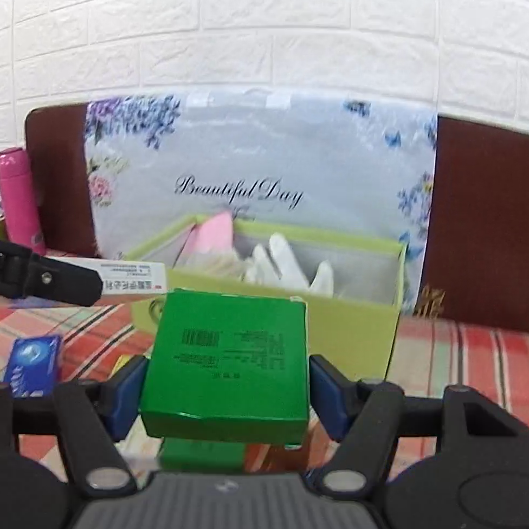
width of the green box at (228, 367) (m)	0.051
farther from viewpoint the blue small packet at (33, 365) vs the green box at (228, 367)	blue small packet
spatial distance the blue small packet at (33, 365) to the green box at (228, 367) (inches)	12.0
